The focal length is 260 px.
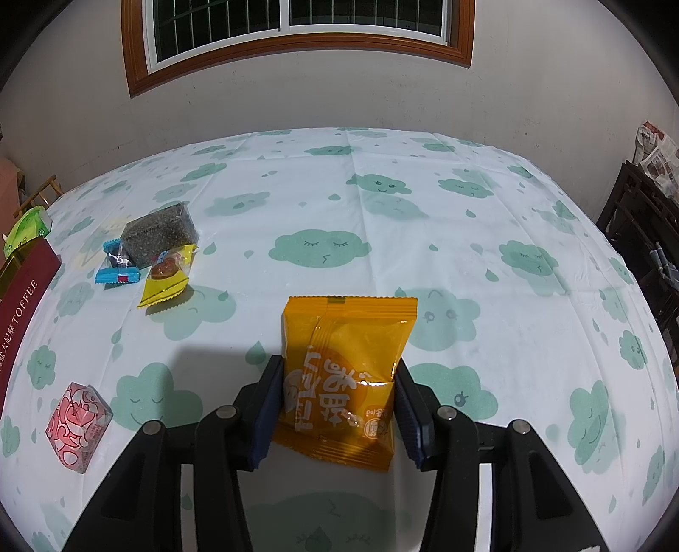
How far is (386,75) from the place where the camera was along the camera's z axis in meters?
0.76

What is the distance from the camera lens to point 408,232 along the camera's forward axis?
0.20 metres

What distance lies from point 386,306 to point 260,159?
0.30 metres

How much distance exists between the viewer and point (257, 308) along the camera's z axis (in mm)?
154

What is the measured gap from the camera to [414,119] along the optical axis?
899 mm

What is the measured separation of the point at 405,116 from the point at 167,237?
3.603 feet

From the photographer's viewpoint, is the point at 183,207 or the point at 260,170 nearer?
the point at 183,207

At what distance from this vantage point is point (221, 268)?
0.18m

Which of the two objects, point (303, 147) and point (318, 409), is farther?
point (303, 147)

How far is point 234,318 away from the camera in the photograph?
0.15 m

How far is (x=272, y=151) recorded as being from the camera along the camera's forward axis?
329 mm

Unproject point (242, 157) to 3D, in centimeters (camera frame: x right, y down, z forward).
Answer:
(-13.3, -19.6, 32.3)

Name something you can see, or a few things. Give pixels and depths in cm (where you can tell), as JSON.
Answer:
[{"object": "orange foil snack packet", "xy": [344, 374], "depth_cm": 10.0}, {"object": "blue-ended candy", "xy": [117, 266], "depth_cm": 16.0}, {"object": "pink patterned wrapped sweet", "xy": [79, 427]}, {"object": "yellow-wrapped candy", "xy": [166, 276], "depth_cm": 14.4}]

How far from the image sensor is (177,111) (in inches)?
31.64

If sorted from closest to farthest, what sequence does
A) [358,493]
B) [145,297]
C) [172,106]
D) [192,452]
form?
[192,452] → [358,493] → [145,297] → [172,106]

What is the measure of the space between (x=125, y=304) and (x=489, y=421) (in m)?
0.25

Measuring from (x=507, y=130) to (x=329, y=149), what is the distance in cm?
115.4

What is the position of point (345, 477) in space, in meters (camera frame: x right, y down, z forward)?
(0.005, 0.080, 0.094)
